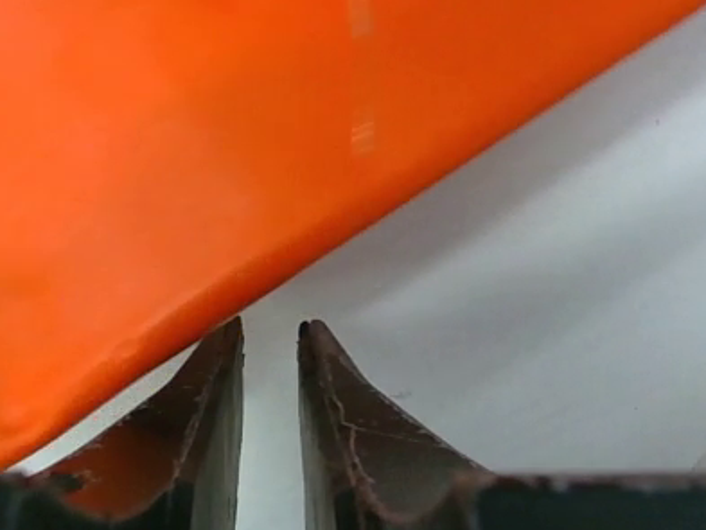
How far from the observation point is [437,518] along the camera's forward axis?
4.1 centimetres

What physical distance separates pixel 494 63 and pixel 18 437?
0.071 m

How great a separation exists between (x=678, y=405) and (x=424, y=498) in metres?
0.131

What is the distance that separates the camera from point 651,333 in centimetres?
17.9

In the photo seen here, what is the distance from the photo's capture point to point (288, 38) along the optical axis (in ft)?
0.288

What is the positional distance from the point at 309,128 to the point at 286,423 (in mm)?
96

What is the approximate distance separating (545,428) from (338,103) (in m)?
0.115

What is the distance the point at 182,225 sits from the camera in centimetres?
8.8

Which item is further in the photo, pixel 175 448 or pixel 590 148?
pixel 590 148

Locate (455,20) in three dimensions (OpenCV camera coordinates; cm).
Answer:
(1.1, -2.8, 8.9)

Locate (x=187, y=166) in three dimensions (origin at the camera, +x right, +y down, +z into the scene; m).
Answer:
(-0.019, -0.011, 0.088)

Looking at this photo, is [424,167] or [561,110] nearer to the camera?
[424,167]

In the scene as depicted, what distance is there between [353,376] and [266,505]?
74 mm

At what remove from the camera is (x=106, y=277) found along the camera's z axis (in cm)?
8.8

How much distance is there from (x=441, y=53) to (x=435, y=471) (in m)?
0.046

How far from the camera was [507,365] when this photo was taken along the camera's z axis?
0.575 ft

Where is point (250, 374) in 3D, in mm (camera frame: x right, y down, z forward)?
(-22, 24, 167)

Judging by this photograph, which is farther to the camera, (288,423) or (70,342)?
(288,423)

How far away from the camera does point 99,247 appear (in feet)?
0.288

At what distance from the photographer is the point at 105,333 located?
0.089 m

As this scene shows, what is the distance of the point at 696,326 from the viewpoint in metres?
0.180
